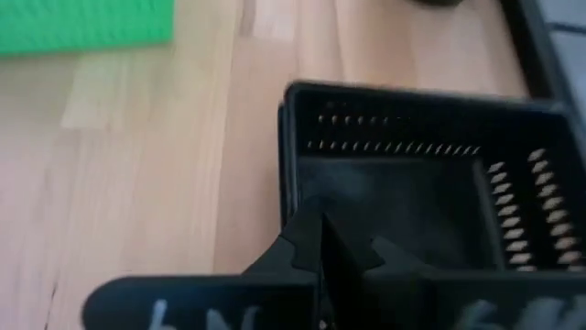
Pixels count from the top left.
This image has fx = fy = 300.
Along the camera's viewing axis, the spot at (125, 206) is 166 mm out.
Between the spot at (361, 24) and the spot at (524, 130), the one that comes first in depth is the spot at (524, 130).
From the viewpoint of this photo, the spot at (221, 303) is 36 mm away.
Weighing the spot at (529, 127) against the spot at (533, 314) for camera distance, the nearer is the spot at (533, 314).
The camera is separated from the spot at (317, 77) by 220 mm.
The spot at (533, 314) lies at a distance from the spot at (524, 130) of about 190 mm.
